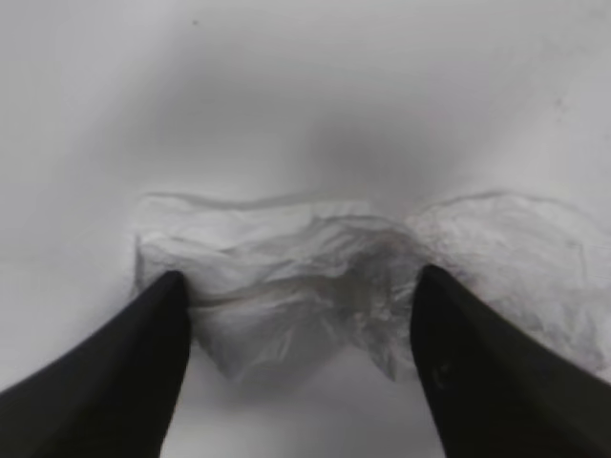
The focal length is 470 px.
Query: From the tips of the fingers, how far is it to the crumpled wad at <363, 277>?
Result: 18 mm from the fingertips.
